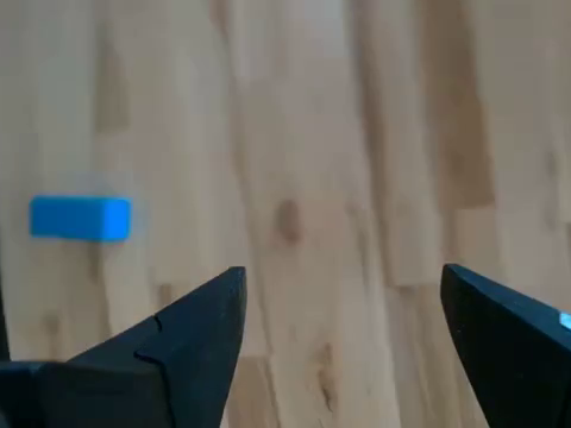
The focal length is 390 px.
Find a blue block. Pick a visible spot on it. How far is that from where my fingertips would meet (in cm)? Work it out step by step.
Where the fingertips would meet: pixel (347, 281), depth ≈ 10.9 cm
Blue block: pixel (68, 218), depth ≈ 28.2 cm
Forward = object depth − fingertip depth = 28.2 − 10.9 = 17.3 cm
Right of the fingertips ≈ -18.9 cm
Down from the fingertips ≈ -1.7 cm
Straight-line distance = √(forward² + right² + down²) = √(17.3² + (-18.9)² + (-1.7)²) = 25.7 cm
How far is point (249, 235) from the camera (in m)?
0.299
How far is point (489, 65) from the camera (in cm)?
27.6
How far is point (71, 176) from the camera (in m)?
0.316
